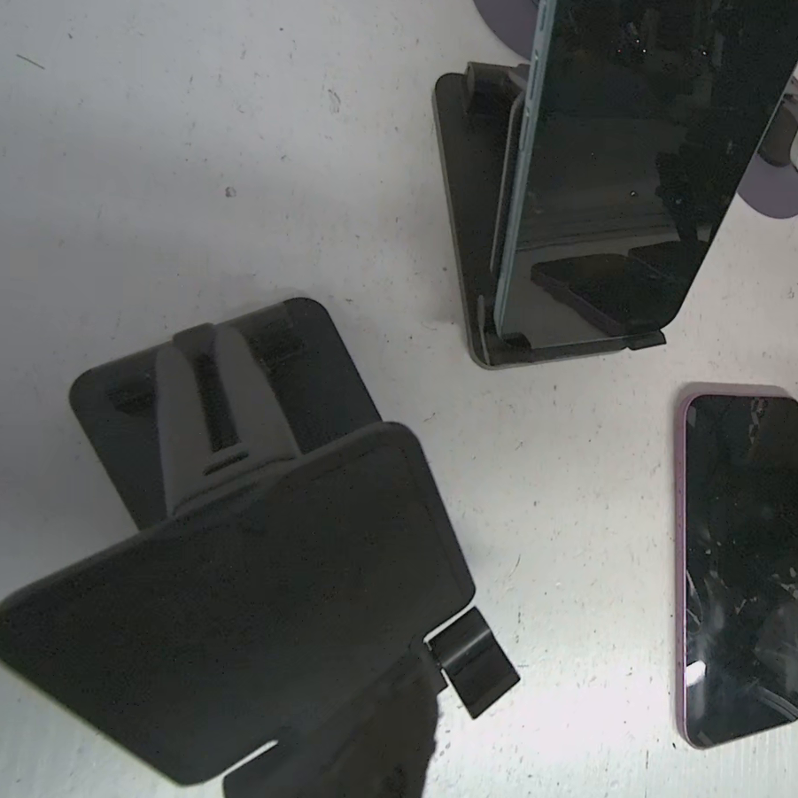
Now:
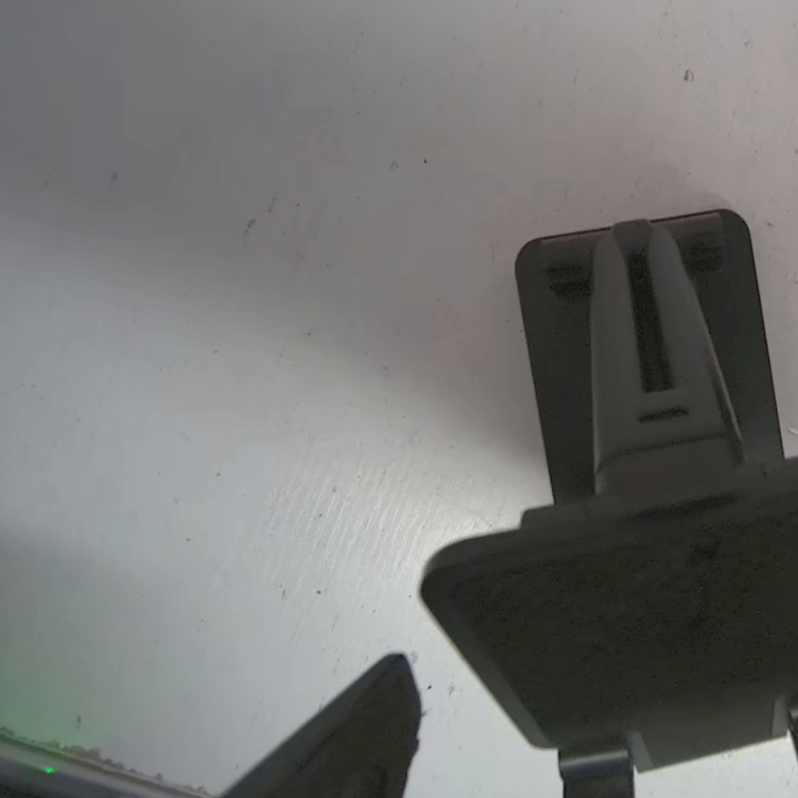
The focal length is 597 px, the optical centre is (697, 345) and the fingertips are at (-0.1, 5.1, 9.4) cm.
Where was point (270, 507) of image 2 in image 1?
out of view
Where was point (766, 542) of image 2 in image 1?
[303, 508]
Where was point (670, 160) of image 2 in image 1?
[230, 268]
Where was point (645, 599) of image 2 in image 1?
[228, 585]
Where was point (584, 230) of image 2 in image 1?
[145, 349]
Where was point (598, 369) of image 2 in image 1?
[167, 453]
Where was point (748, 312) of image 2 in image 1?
[343, 375]
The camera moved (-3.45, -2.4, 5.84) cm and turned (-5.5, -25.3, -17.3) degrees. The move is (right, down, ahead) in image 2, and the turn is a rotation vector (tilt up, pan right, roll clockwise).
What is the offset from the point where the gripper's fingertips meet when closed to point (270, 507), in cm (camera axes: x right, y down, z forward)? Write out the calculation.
Match in image 1: out of view, so can't triangulate
Depth by eye ≈ 17.5 cm
Right of the camera ≈ -12.7 cm
Down from the camera ≈ 4.5 cm
From the fingertips = (right, down, depth) - fingertips = (-12.7, 4.5, 17.5) - (-0.1, 5.1, 9.4) = (-12.6, -0.6, 8.1) cm
Between the fingers? no
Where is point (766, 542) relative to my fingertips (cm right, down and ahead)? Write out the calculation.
Match in image 1: (303, 508)
Lens distortion: small
With the camera's turn undone = (303, 508) rotated by (5.5, 25.3, 17.3) degrees = (595, 360)
Disparity in y = 360 - 542 = -182 px
Pixels from centre = 360 - 345 = 15 px
Depth = (focal length × move down - pixels from centre × move ahead) / disparity = (597 × (-2.4) - 15 × 5.84) / (-182) = (-1432.8 - 87.6) / (-182) = -1520.4 / (-182) = 8.4 cm
Right of the camera ≈ 0.9 cm
Down from the camera ≈ 2.6 cm
From the fingertips = (right, down, depth) - fingertips = (0.9, 2.6, 8.4) - (-0.1, 5.1, 9.4) = (1.0, -2.5, -1.0) cm
Between the fingers? no
